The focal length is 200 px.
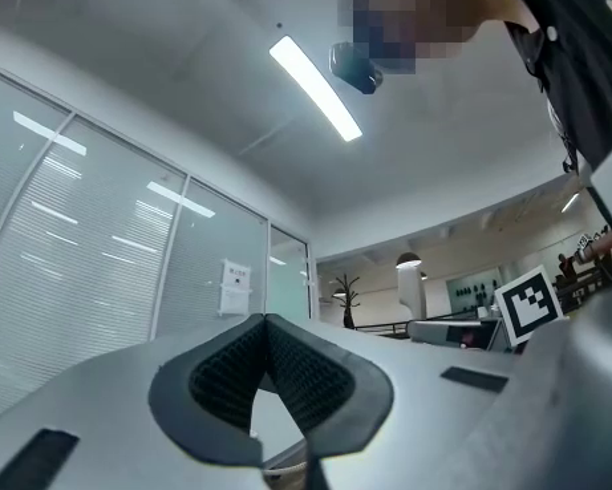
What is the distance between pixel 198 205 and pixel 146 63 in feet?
5.597

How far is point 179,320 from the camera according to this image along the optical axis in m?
1.203

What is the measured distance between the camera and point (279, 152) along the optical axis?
277.4 cm

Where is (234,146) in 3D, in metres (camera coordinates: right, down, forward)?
(-0.821, -1.162, 2.073)

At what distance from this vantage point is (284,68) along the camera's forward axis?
113.3 centimetres

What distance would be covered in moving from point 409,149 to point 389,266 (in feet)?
11.240

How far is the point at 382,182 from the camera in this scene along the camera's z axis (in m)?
2.815

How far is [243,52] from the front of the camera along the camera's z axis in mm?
1428

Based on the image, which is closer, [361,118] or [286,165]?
[361,118]

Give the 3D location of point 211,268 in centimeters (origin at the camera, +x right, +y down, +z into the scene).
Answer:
(-76.2, 21.3, 152.6)

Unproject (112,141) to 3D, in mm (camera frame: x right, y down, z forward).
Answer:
(-1397, -736, 913)

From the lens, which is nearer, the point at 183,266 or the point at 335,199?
the point at 183,266

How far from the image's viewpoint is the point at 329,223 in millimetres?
3115

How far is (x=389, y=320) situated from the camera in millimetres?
5113

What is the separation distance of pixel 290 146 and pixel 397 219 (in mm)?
1807

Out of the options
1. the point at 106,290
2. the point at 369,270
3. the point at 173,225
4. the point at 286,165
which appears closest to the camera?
the point at 106,290

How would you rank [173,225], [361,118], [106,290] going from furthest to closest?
[361,118], [173,225], [106,290]

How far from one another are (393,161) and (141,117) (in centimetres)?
318.7

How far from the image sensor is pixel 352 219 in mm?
2934

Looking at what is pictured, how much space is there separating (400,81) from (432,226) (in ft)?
5.907

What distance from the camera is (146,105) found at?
1158 millimetres

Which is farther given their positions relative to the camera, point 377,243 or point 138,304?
point 377,243

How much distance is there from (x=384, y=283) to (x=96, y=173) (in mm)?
5898
